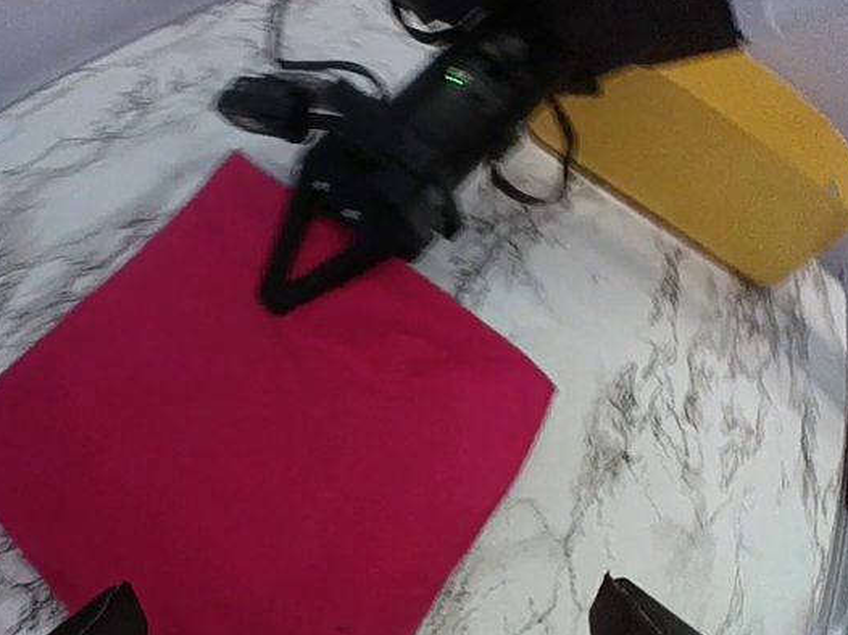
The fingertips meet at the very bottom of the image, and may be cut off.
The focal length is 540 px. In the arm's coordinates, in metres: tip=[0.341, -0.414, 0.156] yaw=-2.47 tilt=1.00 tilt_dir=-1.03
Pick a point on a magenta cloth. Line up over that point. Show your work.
Magenta cloth: pixel (286, 477)
Where the gripper would land: (310, 633)
Error right in the image ≈ -0.012 m
Error up in the image ≈ 0.070 m
Image right, in the arm's axes = (cos(yaw), sin(yaw)) = (cos(-2.47), sin(-2.47)) = (-0.783, -0.622)
Image up, in the arm's axes = (-sin(yaw), cos(yaw)) = (0.622, -0.783)
Move = error right · image right + error up · image up = -0.012 · (-0.783, -0.622) + 0.070 · (0.622, -0.783) = (0.053, -0.047) m
Goal = tip + move = (0.341, -0.414) + (0.053, -0.047) = (0.394, -0.461) m
Distance to move = √(0.053² + (-0.047)²) = 0.071 m
Lined up before moving (within 0.02 m)? 0.071 ≥ 0.02, so no
